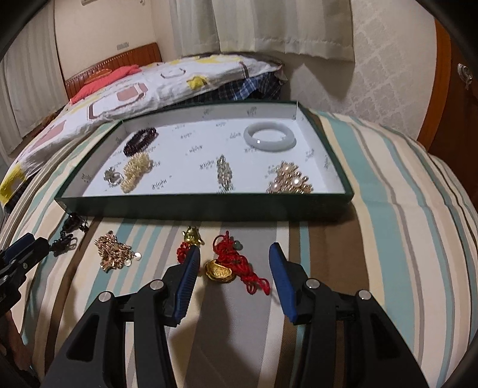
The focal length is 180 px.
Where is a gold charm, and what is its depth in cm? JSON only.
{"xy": [216, 272], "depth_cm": 12.2}
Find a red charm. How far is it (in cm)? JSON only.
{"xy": [229, 258], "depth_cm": 12.3}
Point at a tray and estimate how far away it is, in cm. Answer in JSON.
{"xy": [185, 178], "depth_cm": 19.4}
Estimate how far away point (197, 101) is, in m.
0.652
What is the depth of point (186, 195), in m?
0.129
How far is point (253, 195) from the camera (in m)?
0.125
